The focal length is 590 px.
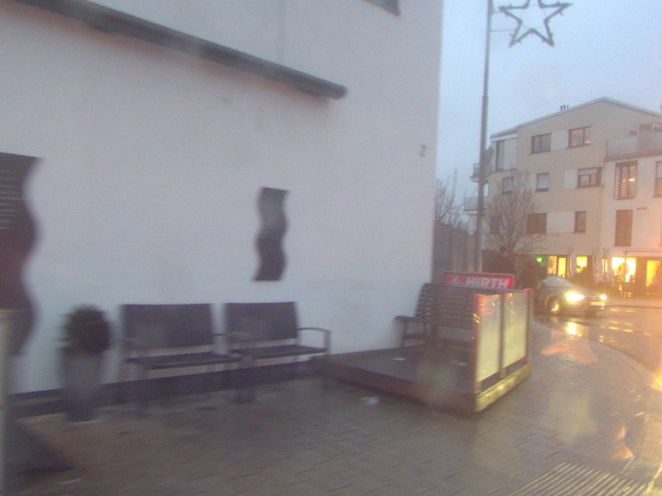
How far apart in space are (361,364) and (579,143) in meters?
43.9

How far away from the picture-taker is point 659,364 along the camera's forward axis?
9.72 m

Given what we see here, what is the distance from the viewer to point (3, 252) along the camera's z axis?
455 cm

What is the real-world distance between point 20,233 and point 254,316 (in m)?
2.57

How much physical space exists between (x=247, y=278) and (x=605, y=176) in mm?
44213

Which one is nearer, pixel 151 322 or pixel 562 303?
pixel 151 322

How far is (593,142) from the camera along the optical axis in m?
45.6

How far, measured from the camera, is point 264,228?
6.52m

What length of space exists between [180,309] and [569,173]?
151 feet

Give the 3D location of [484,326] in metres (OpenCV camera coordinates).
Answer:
(1.51, 0.75, 6.04)

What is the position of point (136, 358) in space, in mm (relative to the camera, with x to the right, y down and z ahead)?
(-1798, 983, 5333)

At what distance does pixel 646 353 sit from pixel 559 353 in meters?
2.43

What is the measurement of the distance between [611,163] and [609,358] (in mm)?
39742

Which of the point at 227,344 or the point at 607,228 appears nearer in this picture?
the point at 227,344

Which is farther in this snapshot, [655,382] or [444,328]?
[444,328]

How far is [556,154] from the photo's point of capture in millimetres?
48005

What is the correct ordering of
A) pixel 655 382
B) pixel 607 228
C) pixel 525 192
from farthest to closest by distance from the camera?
pixel 525 192 → pixel 607 228 → pixel 655 382

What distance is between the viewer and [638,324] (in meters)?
17.1

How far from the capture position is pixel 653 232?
139 ft

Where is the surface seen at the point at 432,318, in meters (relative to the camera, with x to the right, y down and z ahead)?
(1.50, 1.02, 9.03)

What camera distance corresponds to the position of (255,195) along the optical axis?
6483 millimetres

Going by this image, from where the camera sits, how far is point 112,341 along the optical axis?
15.8 feet

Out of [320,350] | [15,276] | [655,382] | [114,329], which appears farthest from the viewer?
[655,382]
